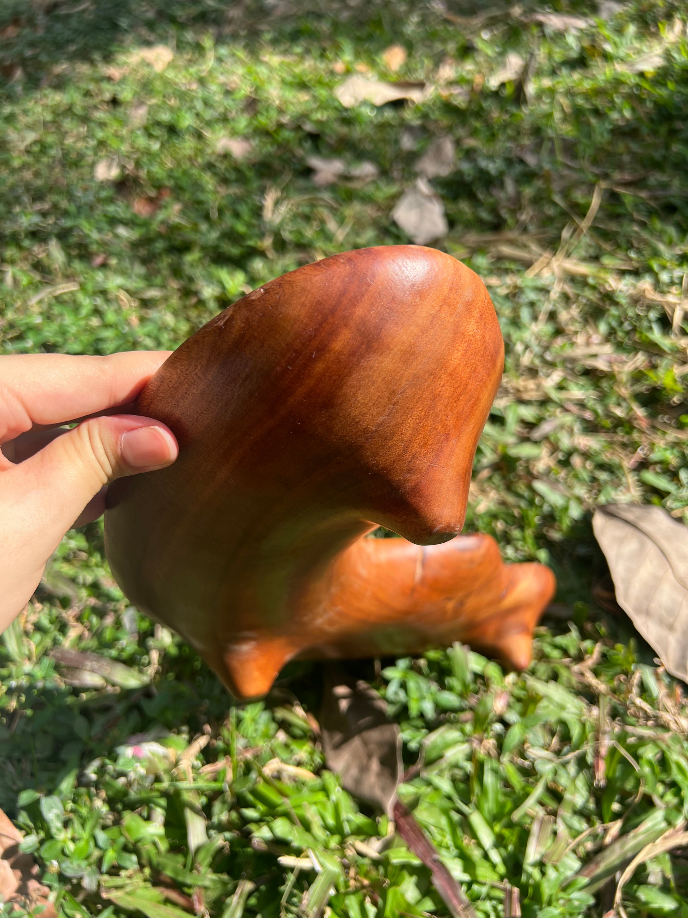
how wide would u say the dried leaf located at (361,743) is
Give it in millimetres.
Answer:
around 33 mm
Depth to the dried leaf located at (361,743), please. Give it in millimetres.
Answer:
around 438 mm
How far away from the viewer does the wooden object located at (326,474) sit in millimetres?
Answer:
around 300 mm
